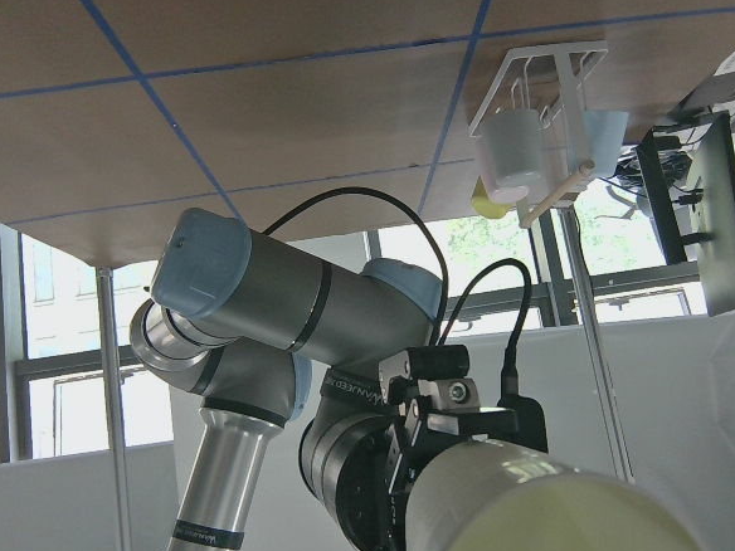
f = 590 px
From where the picture was taken, the spot at pixel <577, 278> is about 143.3 cm away.
The distance between the lens and the spot at pixel <410, 69> is 75.4 cm.
Looking at the spot at pixel <150, 323> and the spot at pixel <704, 50>, the one further back is the spot at pixel <704, 50>.
